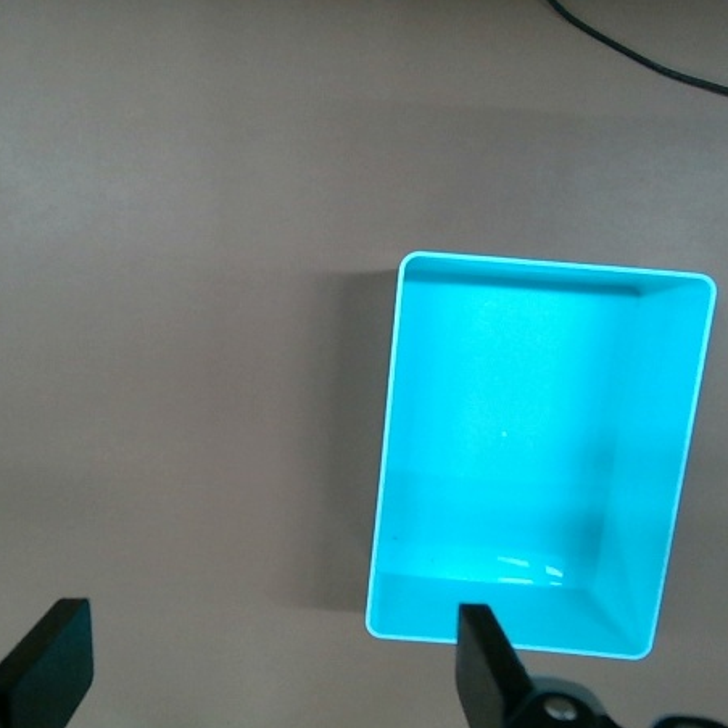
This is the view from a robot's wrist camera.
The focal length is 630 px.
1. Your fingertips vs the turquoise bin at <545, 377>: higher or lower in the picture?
lower
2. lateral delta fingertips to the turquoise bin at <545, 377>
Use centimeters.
right 21.3 centimeters
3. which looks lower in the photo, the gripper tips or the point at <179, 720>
the point at <179, 720>
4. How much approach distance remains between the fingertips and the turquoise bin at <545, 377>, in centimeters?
around 39.2 centimeters
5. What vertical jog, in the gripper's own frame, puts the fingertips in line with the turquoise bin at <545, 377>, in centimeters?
up 2.3 centimeters
